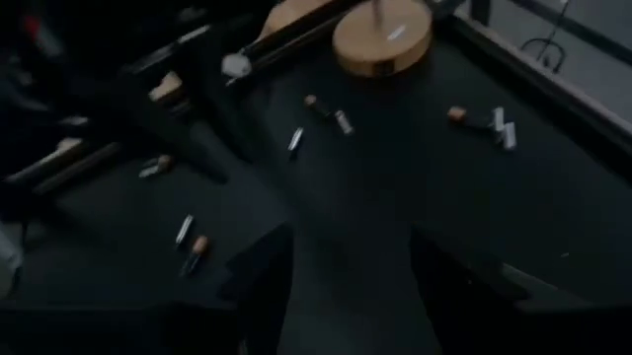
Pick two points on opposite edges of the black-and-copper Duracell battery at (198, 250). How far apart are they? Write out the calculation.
Actual span ~ 5.1 cm
Edges: (186, 275), (205, 237)
Span in the image = sqrt((205 - 186)**2 + (275 - 237)**2) = 42 px
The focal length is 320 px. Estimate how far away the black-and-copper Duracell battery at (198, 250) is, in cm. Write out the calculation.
Distance from the camera = focal length * actual span / span in the image = 320 * 5.1 / 42 = 38.9 cm
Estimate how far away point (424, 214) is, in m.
0.342
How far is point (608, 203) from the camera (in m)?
0.296
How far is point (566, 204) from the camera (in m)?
0.306
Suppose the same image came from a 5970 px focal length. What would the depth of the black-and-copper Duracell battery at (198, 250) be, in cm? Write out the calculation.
Distance from the camera = focal length * actual span / span in the image = 5970 * 5.1 / 42 = 724.9 cm
